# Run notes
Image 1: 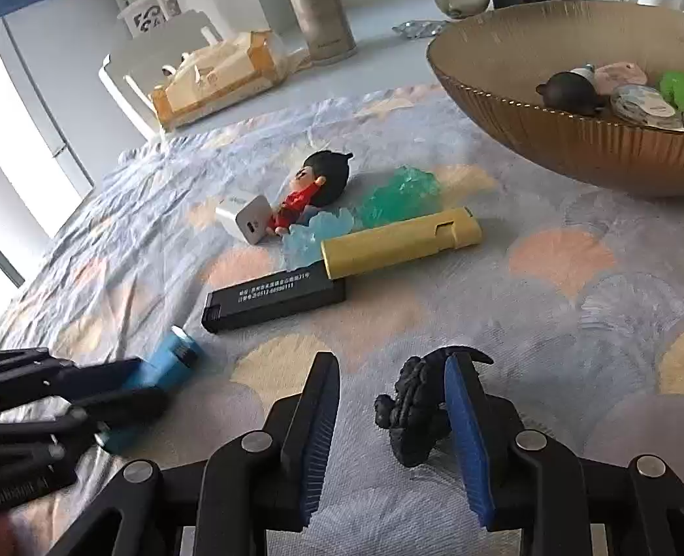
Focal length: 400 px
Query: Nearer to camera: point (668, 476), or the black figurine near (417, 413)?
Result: Point (668, 476).
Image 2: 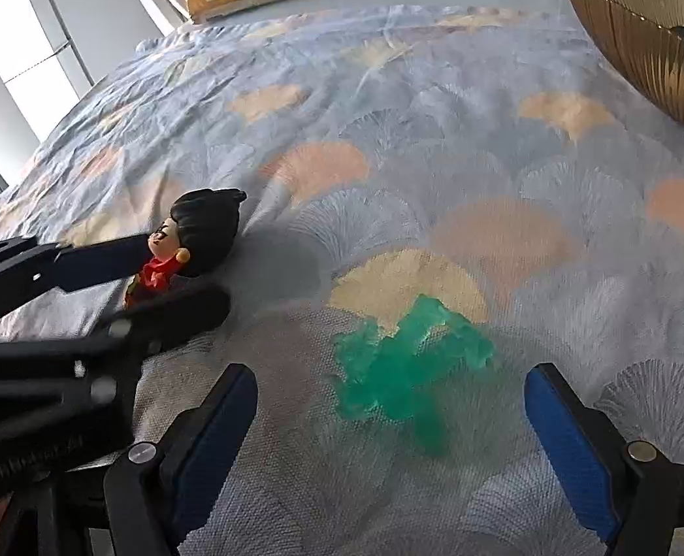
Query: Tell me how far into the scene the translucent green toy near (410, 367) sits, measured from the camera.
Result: Approx. 0.128m.
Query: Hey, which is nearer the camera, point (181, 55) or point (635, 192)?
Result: Point (635, 192).
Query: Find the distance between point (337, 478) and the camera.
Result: Approx. 0.112m.
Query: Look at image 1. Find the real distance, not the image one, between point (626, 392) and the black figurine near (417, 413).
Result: Approx. 0.081m.
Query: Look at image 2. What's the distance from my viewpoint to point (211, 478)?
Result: Approx. 0.079m.
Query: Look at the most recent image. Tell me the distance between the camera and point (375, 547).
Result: Approx. 0.097m.
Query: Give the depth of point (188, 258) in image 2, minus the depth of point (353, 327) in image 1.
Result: -0.036m.
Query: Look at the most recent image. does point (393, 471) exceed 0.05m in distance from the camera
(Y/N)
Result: Y.
